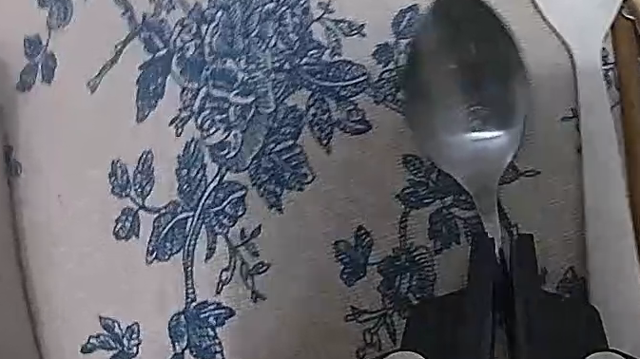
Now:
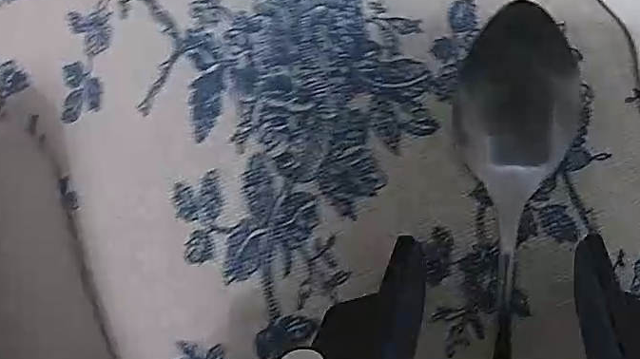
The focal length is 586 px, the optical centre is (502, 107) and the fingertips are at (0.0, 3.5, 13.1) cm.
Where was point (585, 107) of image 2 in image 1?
[523, 118]
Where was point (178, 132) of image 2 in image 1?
[121, 111]
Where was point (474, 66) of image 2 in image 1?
[413, 68]
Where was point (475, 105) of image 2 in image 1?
[409, 109]
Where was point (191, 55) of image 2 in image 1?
[144, 38]
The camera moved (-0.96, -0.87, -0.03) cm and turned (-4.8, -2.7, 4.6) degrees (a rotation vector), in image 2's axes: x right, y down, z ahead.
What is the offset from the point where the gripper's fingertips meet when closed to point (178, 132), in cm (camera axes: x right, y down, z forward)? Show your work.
In image 1: (121, 111)
Lens distortion: too large to triangulate
Depth by eye ~ 13.6 cm
Right of the camera ~ -8.4 cm
Down from the camera ~ 0.6 cm
Offset = (right, down, depth) - fingertips = (-8.4, 0.6, 13.6) - (0.0, 3.5, 13.1) = (-8.4, -2.9, 0.5) cm
Between the fingers? no
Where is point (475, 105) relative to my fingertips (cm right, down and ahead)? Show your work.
In image 1: (409, 109)
Lens distortion: small
Corrected for the turn = (409, 109) rotated by (4.8, 2.7, -4.6) degrees = (435, 66)
Disparity in x = 435 - 475 = -40 px
Pixels from centre = 435 - 502 = -67 px
Depth = (focal length * move right - pixels from centre * move ahead) / disparity = (586 * (-0.96) - (-67) * (-0.03)) / (-40) = (-562.56 - 2.01) / (-40) = -564.57 / (-40) = 14.1 cm
Right of the camera = (x - centre x) * depth / focal length = (475 - 502) * 14.1 / 586 = -0.6 cm
Down from the camera = (y - centre y) * depth / focal length = (105 - 107) * 14.1 / 586 = 0.0 cm
Offset = (right, down, depth) - fingertips = (-0.6, 0.0, 14.1) - (0.0, 3.5, 13.1) = (-0.6, -3.5, 1.0) cm
Between the fingers? no
